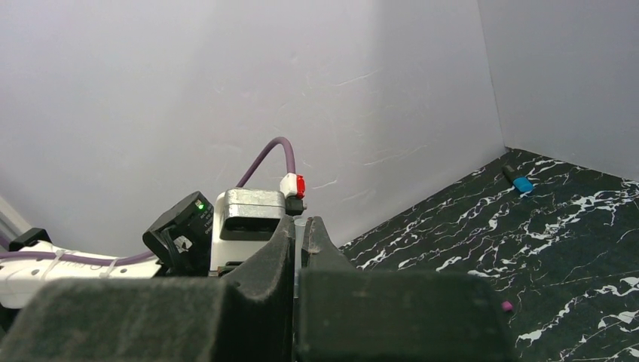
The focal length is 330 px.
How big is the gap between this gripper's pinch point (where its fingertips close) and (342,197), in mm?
613

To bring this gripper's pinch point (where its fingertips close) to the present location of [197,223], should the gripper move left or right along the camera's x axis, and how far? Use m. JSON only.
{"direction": "left", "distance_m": 0.101}

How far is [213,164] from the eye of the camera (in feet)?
2.148

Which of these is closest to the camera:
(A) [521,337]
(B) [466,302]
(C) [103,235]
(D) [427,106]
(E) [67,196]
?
(B) [466,302]

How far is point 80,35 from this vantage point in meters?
0.527

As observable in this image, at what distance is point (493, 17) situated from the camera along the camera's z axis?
2.284 ft

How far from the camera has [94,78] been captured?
55.2cm

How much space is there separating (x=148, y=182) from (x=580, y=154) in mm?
865

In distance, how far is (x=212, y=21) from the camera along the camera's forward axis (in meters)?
0.574

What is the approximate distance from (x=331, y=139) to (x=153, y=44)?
0.375 m

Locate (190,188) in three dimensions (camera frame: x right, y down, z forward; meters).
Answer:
(-0.261, 0.008, 0.655)

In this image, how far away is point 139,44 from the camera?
555 mm

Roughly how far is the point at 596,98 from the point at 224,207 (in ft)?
2.233

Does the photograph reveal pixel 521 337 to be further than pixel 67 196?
No

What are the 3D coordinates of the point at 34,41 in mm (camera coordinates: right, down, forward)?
(-453, -227, 513)

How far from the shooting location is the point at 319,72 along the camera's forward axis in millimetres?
656

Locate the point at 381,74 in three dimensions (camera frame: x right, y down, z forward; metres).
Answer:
(0.131, -0.234, 0.694)

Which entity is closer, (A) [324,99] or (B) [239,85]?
(B) [239,85]

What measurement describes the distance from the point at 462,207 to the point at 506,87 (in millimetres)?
304

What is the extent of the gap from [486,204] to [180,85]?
648 mm

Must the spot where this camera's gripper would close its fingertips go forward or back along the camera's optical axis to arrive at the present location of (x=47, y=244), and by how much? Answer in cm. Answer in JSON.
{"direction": "forward", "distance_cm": 24.2}

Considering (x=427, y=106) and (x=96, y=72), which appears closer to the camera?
(x=96, y=72)

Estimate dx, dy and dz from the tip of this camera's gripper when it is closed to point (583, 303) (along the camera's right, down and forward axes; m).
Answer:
(0.364, 0.143, 0.287)

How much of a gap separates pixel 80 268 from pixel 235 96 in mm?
387

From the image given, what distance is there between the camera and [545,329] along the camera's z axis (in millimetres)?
429

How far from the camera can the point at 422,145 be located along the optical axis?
2.549ft

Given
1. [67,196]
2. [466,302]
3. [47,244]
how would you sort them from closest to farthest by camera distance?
[466,302] < [47,244] < [67,196]
